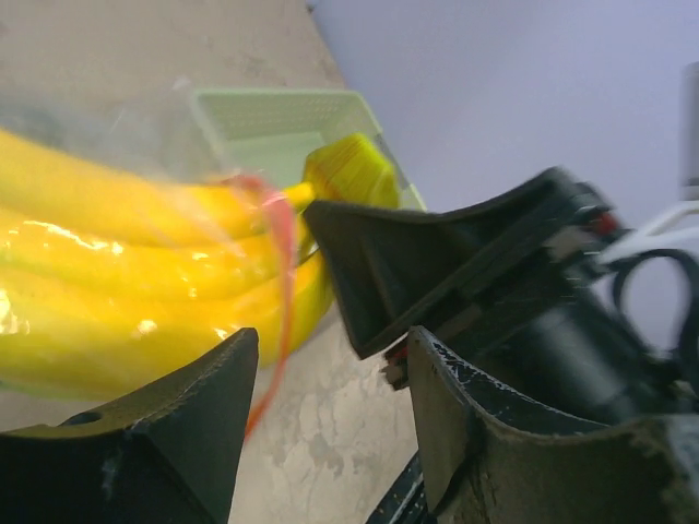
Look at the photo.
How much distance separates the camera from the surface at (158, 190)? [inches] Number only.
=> 6.8
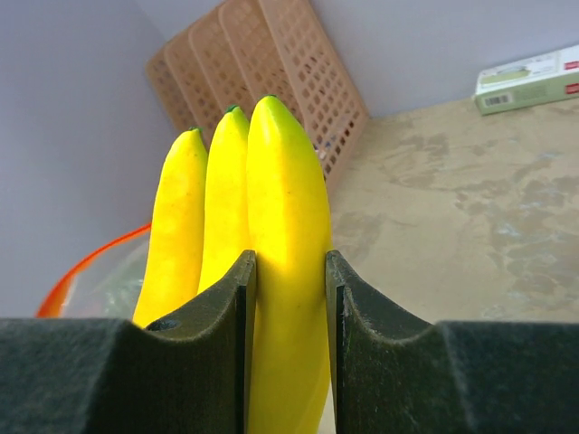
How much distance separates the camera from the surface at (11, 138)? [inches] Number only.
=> 20.7
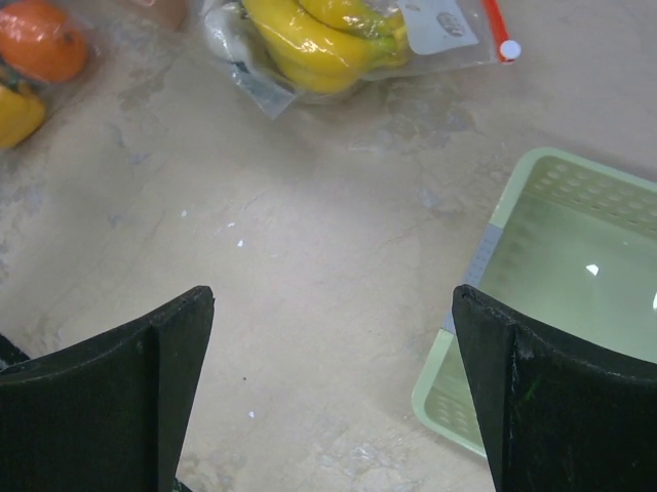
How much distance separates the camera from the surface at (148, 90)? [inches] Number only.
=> 17.3
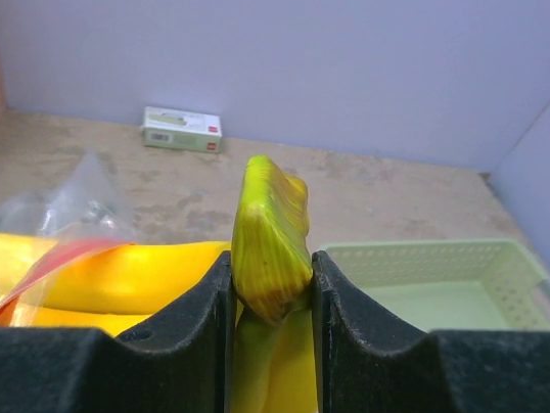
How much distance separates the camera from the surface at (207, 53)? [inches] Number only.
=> 22.5
